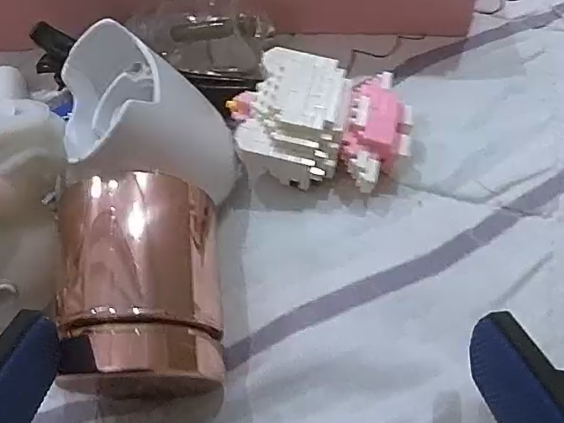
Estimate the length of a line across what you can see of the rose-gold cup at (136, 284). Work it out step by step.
True size ~ 4.0 cm
Endpoints: (60, 284), (218, 284)
Size in the image = 218 - 60 = 158 px
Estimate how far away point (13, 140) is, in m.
0.128
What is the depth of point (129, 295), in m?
0.116
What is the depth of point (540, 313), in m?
0.132
